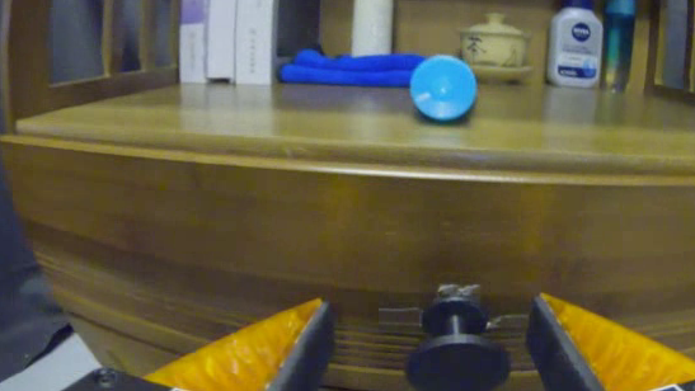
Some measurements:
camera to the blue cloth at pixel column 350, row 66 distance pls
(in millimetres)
339 mm
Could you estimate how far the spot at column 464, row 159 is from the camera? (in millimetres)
137 mm
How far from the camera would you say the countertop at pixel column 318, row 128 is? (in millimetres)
167 mm
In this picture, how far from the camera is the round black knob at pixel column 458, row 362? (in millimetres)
119 mm
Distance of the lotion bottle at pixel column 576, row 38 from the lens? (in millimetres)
367 mm
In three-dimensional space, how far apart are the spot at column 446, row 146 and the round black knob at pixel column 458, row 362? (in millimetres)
86 mm
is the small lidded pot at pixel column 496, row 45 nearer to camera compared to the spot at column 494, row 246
No
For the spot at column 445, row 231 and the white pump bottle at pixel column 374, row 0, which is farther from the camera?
The white pump bottle at pixel column 374, row 0
